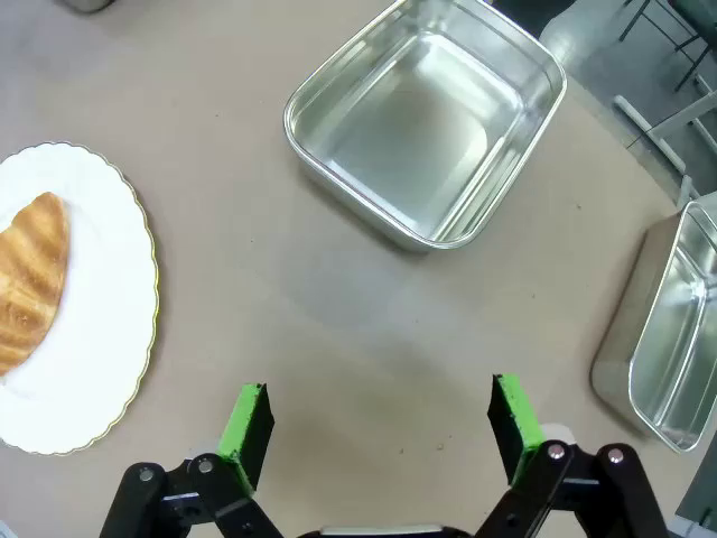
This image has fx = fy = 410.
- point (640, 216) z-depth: 29 centimeters
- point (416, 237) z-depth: 22 centimeters
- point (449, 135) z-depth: 27 centimeters
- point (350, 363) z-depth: 25 centimeters
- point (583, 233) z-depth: 28 centimeters
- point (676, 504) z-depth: 26 centimeters
